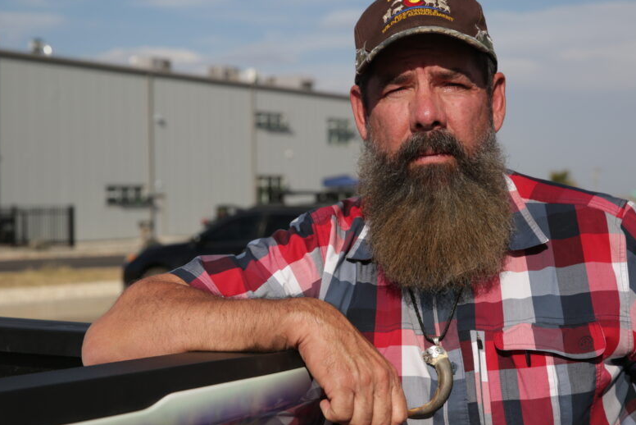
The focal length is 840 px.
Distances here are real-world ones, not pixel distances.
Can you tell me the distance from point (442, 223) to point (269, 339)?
30.1 inches

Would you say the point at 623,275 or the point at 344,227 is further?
the point at 344,227

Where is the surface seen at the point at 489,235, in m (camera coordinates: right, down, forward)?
(0.44, 0.06, 2.12)

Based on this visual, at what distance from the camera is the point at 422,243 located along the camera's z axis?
2.18 m

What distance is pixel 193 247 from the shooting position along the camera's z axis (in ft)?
44.0

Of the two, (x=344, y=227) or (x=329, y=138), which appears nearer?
(x=344, y=227)

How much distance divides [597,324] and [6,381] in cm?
129

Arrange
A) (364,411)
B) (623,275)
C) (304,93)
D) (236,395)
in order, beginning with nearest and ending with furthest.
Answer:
(236,395) → (364,411) → (623,275) → (304,93)

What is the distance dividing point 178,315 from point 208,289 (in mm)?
354

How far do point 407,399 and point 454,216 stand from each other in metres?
0.56

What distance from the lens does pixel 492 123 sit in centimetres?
240

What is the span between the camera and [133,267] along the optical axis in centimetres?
1366

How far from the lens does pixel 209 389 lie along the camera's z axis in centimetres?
132

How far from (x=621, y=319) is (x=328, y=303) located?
26.8 inches

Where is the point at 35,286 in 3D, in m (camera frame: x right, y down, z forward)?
(-5.44, 1.43, 16.44)

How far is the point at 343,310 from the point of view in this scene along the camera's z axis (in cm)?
206

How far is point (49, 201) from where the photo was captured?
35518 mm

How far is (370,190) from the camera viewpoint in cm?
238

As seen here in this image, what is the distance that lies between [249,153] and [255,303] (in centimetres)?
4325

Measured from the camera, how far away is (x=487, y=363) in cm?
188

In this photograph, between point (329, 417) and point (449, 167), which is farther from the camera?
point (449, 167)

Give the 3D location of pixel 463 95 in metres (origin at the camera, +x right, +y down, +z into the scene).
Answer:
(0.39, -0.31, 2.24)

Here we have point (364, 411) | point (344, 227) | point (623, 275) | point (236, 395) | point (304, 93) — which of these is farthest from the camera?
point (304, 93)
